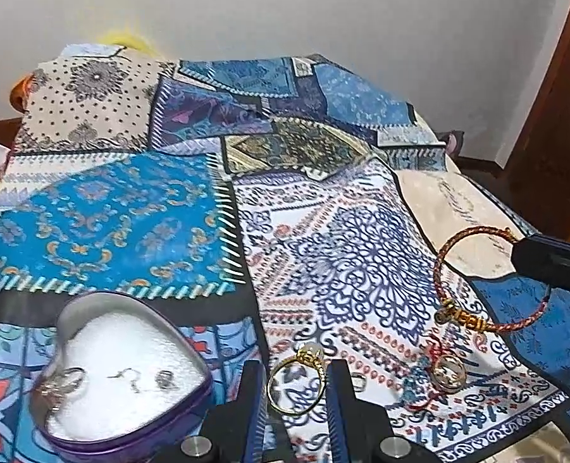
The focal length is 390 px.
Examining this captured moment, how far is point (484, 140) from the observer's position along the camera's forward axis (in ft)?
6.708

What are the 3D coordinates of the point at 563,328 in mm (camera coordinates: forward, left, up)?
(245, -222, -71)

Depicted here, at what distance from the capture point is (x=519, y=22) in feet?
5.095

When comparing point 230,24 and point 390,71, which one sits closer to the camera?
point 230,24

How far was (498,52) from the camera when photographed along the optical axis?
5.436 feet

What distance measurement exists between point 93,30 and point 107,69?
0.871 m

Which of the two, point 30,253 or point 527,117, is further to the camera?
point 527,117

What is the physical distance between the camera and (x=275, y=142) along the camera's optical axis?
514 millimetres

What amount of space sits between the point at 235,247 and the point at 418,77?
169.6cm

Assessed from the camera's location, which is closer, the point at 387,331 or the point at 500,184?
the point at 387,331

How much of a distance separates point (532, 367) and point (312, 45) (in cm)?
152.6

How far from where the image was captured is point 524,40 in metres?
1.625

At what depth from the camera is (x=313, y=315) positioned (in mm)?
225

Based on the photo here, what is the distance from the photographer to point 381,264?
0.262 meters

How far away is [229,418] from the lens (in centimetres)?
8.7

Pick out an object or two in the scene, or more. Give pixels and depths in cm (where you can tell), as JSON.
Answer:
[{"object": "purple heart-shaped tin", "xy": [79, 439], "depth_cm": 15.5}, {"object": "gold ring", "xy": [294, 393]}, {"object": "patchwork blue bedspread", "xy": [120, 229], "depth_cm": 30.8}, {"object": "red cord", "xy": [445, 373]}, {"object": "bracelet", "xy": [470, 233]}]

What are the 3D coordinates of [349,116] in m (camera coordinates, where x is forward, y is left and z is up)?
(0.756, -0.128, 0.235)

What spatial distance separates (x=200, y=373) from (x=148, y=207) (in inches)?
7.09
